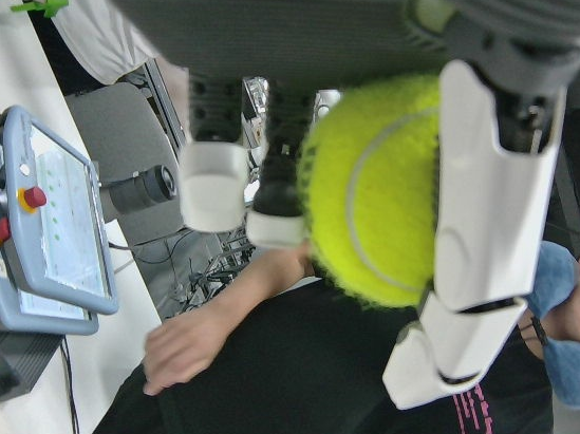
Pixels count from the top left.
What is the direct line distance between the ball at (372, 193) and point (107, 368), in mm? Approx. 1023 mm.
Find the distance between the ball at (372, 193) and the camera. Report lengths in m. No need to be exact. Approx. 0.11 m.
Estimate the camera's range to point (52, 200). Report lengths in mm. Approx. 750 mm.
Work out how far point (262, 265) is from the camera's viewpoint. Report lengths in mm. Approx. 955 mm.
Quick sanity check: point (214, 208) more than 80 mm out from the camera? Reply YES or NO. YES.
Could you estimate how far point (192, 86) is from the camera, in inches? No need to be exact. Approx. 5 in.
